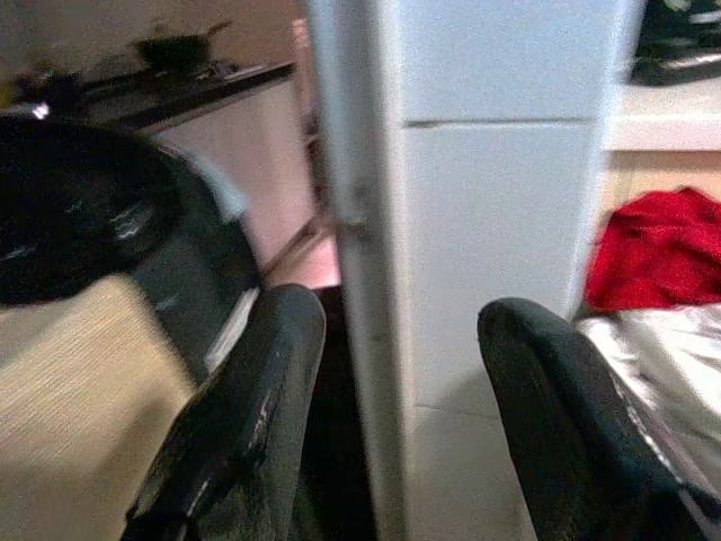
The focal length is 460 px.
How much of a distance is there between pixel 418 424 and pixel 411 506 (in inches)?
6.57

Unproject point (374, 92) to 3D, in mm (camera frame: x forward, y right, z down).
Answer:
(299, 6, -115)

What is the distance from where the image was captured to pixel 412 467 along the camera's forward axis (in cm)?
53.0

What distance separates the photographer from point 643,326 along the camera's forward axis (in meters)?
0.302

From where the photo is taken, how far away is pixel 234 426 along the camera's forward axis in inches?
2.38

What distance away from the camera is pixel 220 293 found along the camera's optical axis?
0.858 feet

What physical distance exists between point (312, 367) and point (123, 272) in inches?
5.92

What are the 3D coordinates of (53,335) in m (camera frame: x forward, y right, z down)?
(0.163, -0.112, 0.024)

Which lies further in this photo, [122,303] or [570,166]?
[570,166]

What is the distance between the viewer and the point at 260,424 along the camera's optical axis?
61mm

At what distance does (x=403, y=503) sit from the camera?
0.581 m

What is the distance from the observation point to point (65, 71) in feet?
2.945

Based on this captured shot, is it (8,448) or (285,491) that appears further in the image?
(8,448)

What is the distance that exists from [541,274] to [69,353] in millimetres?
309

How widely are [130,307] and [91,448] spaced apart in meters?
0.056

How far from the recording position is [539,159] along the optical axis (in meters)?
0.304

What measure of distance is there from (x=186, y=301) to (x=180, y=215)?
0.148 ft

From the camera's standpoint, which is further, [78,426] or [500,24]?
[500,24]

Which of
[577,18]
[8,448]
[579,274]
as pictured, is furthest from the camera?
[579,274]

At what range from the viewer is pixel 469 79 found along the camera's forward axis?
288 mm

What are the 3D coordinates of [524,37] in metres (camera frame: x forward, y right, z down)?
(0.266, 0.093, -0.135)

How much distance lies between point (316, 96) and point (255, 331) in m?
0.259

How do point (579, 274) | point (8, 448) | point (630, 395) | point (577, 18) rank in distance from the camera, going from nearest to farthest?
point (630, 395)
point (8, 448)
point (577, 18)
point (579, 274)
